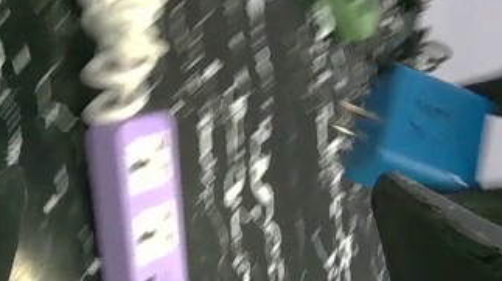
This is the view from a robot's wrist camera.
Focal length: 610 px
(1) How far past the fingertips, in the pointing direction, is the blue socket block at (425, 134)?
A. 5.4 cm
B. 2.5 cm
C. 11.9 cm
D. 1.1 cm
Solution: C
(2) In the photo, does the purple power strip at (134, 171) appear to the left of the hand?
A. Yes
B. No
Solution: A
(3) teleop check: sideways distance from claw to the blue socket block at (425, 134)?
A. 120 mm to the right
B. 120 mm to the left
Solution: A
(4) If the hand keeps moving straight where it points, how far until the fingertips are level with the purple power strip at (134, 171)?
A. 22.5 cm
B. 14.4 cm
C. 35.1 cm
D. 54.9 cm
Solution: B
